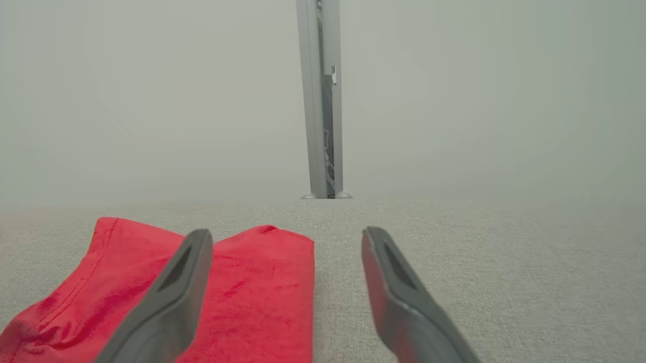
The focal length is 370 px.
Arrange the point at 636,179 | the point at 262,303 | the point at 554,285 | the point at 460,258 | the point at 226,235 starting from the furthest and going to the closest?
the point at 636,179 → the point at 226,235 → the point at 460,258 → the point at 554,285 → the point at 262,303

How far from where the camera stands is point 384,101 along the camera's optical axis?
73.0 centimetres

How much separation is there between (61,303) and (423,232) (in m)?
0.323

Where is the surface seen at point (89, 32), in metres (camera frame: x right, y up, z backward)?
(-0.477, 0.306, -0.726)

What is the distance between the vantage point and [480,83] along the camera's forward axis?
0.698 meters

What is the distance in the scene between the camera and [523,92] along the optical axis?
69.6 cm

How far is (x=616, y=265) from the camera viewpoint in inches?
12.99

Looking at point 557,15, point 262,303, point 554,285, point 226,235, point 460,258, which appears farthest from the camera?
point 557,15

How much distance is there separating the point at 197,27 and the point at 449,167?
0.559 m

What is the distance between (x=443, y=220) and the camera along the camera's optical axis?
1.362ft

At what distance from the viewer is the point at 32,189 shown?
35.02 inches

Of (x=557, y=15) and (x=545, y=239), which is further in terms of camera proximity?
(x=557, y=15)

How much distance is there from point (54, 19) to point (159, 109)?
27.6 cm

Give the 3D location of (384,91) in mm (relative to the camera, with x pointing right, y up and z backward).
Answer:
(112, 167, -724)

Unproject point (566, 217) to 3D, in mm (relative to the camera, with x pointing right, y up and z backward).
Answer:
(255, -39, -417)

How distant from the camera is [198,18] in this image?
27.61 inches

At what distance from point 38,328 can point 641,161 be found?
906 millimetres

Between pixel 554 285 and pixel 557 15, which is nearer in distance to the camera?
pixel 554 285

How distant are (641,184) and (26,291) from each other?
956mm

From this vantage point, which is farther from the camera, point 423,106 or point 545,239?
point 423,106

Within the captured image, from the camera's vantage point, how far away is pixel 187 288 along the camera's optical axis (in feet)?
0.256

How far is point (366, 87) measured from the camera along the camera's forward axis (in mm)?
724

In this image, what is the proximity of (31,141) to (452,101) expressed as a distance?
0.954 m
